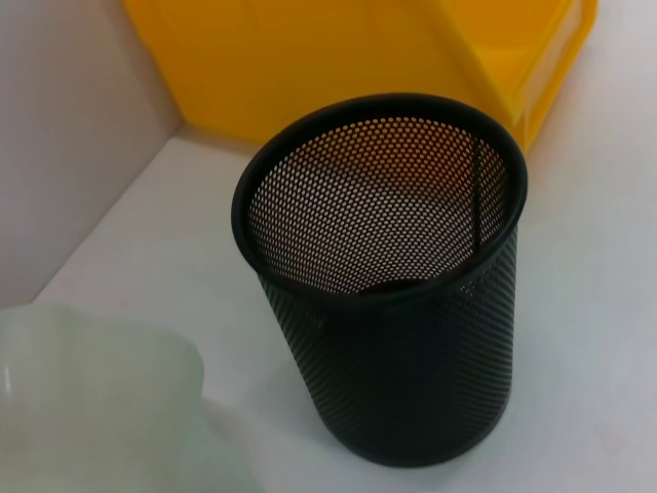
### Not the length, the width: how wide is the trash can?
77 millimeters.

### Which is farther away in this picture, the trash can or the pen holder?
The pen holder.

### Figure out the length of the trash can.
127 millimeters.

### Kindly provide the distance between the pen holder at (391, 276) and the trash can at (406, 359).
94 millimeters.

